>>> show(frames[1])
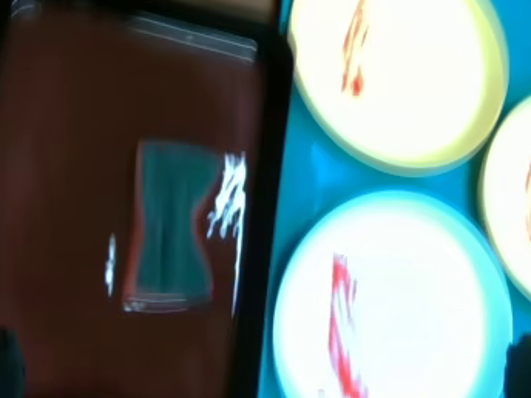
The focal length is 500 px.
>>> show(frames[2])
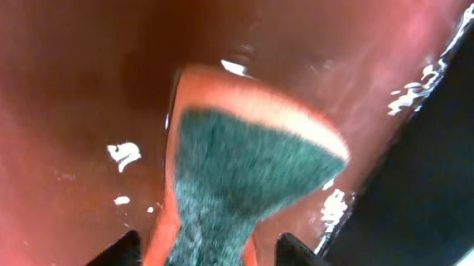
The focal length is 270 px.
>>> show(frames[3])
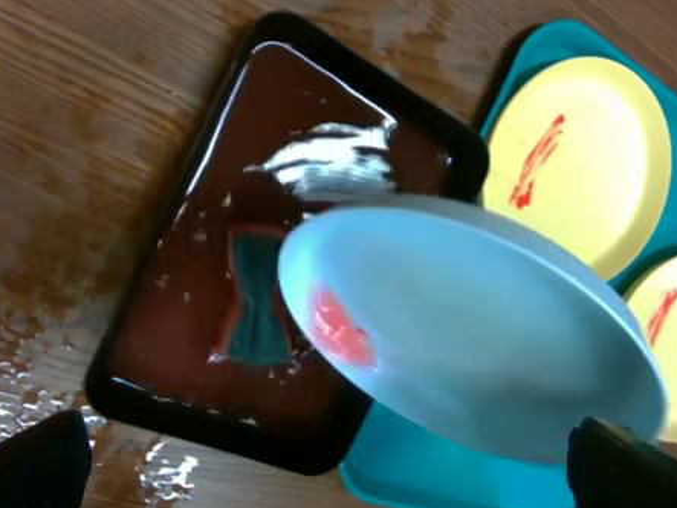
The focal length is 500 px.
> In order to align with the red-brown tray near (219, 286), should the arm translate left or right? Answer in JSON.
{"result": "left"}
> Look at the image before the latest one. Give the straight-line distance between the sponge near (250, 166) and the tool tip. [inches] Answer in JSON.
{"result_in": 1.5}
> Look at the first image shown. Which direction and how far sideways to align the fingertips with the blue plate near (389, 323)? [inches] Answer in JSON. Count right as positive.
{"right_in": 3.5}
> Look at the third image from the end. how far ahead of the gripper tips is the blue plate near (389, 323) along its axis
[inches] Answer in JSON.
{"result_in": 8.1}
